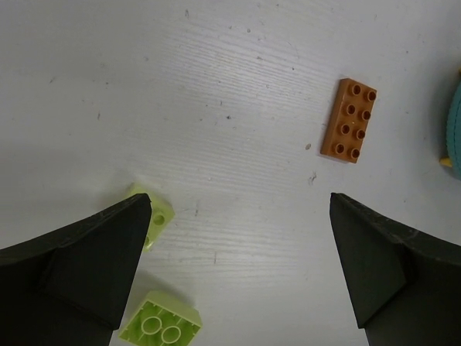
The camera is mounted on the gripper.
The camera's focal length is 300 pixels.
Question: Which thirds line would the orange brick at (350, 118) have to cross the centre of the frame to reach: left or right?
Answer: left

Question: If every pixel's y were replaced by height minus y, which side would the orange brick at (350, 118) land on, left or right?
Answer: right

Question: To push the pale green brick at (157, 215) off the nearer of the photo's left and right edges, which side of it do I poke, left or right?
Answer: right

